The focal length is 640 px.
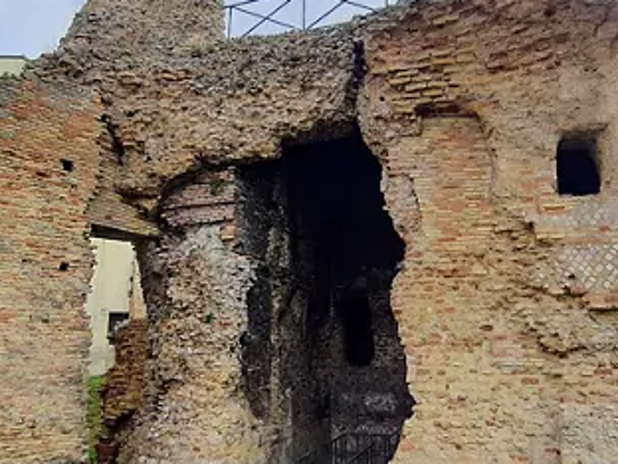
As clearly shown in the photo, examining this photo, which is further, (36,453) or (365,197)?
(365,197)

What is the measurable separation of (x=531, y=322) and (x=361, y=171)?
5.16 meters

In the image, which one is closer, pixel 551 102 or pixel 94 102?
pixel 551 102

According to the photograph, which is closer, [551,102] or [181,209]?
[551,102]

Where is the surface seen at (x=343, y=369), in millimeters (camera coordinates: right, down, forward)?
(623, 2396, 11094)

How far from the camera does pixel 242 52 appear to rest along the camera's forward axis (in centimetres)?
790

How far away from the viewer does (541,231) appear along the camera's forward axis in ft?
20.7

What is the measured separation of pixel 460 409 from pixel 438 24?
4037mm

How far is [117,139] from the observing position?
819 centimetres

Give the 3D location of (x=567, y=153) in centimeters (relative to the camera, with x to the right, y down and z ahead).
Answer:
(341, -103, 823)

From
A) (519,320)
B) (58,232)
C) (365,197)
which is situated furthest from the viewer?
(365,197)

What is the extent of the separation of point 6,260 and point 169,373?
2.22 m

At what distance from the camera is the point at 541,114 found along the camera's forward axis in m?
6.53

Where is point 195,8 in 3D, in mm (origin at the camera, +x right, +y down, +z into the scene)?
(-1585, -3142, 9143)

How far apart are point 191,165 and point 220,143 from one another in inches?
18.4

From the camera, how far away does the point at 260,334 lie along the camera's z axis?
8.10 m

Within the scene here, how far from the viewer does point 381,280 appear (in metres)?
11.2

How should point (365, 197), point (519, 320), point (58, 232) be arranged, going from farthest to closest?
1. point (365, 197)
2. point (58, 232)
3. point (519, 320)

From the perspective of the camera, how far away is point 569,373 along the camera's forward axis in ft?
19.9

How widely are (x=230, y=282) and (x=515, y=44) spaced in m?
4.25

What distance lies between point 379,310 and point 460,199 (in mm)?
4927

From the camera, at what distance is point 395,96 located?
692cm

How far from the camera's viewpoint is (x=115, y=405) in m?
8.49
